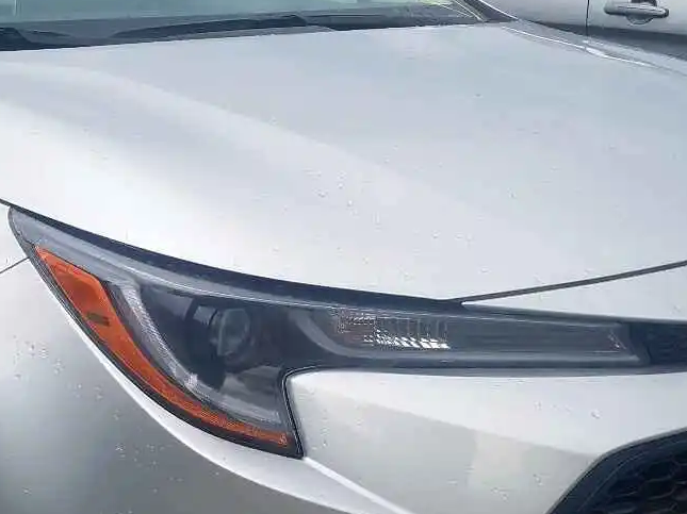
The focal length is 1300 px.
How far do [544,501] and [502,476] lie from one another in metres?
0.06

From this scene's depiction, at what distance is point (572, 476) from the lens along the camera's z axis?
1.50 meters

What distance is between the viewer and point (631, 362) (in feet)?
5.29

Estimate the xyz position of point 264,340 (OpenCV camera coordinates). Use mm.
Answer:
(-94, 99, 1546)

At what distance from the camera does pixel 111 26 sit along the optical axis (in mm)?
2340

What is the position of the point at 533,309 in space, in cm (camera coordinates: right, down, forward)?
(22, 6, 158)

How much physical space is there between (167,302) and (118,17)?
981mm

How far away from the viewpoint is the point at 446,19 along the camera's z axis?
9.27 feet

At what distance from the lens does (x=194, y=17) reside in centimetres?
246

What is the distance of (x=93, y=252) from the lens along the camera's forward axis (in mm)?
1626

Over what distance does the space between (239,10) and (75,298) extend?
3.59ft

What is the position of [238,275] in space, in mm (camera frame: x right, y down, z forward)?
(-128, 22, 1564)

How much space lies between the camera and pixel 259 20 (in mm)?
2516

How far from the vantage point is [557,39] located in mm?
2738

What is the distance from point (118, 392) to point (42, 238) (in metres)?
0.25

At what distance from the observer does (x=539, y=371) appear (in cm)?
157
